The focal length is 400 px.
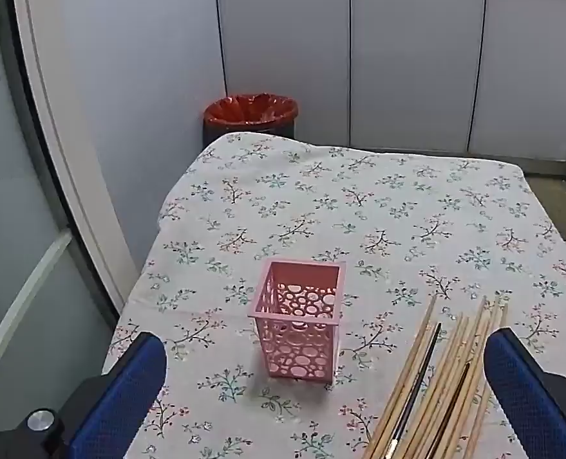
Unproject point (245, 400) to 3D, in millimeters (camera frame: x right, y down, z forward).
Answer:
(-41, 171, 371)

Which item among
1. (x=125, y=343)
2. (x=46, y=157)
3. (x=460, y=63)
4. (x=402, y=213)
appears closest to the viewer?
(x=46, y=157)

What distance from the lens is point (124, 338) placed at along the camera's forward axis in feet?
1.414

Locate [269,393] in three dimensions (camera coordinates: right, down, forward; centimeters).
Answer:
(-1.6, 16.5, 37.7)

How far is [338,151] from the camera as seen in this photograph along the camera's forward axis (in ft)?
2.462

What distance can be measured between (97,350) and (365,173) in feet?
1.696

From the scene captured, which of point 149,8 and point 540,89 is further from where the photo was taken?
point 540,89

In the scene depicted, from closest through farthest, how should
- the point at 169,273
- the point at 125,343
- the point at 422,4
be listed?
the point at 125,343 → the point at 169,273 → the point at 422,4

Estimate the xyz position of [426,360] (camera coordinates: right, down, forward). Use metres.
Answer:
(0.149, 0.140, 0.383)

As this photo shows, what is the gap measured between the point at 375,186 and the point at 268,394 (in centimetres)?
40.2

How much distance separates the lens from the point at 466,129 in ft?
3.845

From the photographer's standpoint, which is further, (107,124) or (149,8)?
(149,8)

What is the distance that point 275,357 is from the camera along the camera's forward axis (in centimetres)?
37.3

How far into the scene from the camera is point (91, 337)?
0.453 metres

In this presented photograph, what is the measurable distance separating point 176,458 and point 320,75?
110.4cm

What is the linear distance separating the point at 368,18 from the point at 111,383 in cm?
117.7

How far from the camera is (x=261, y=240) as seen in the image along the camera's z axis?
56.7 centimetres

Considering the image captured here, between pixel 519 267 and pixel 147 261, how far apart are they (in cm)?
50.9

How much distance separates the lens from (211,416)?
35.8 centimetres

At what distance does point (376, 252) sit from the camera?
0.530 meters

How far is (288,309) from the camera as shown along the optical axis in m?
0.425

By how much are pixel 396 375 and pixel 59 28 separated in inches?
19.80

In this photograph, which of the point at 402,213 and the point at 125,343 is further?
the point at 402,213
